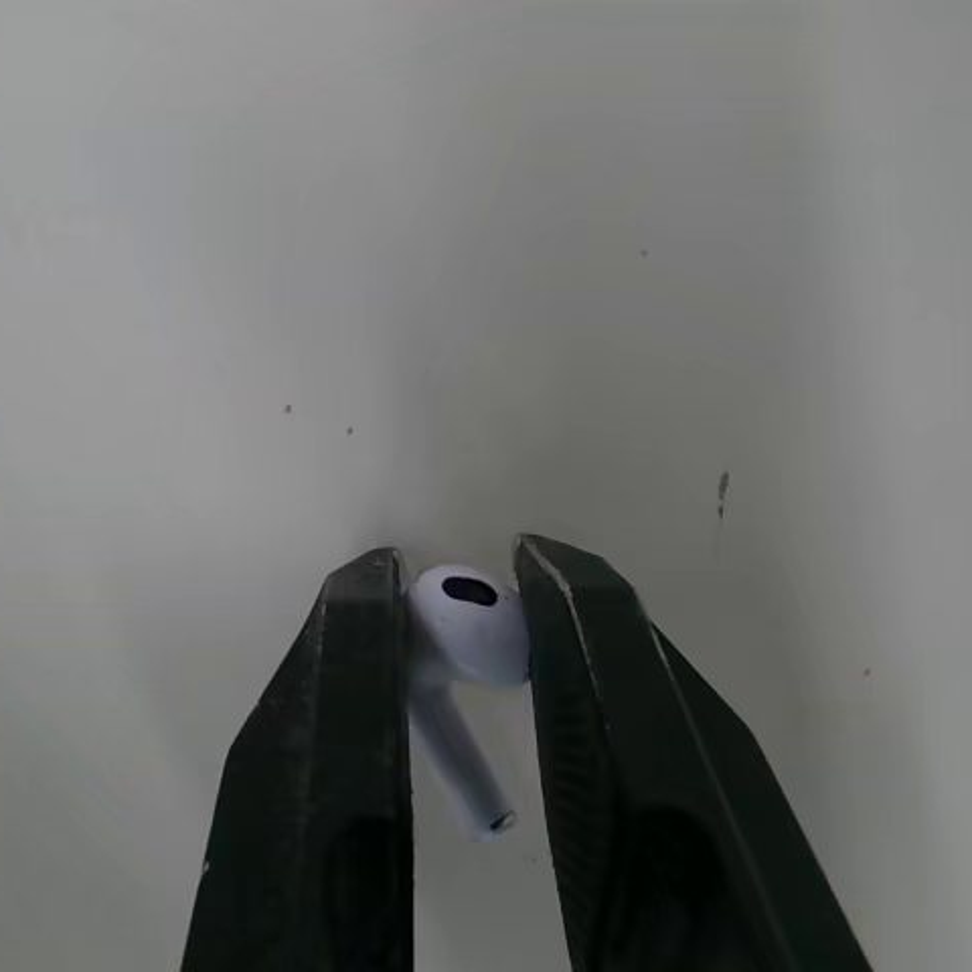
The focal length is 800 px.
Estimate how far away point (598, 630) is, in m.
0.07
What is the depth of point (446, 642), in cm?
9.0
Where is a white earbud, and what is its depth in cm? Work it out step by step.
Location: (466, 618)
Edge pixels: (466, 567), (471, 834)
Size in the image = √((471 − 466)² + (834 − 567)²) = 267 px
True size ≈ 3.3 cm
Depth = focal length × true size ÷ size in the image = 800 × 3.3 ÷ 267 = 9.9 cm
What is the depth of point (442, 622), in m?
0.09
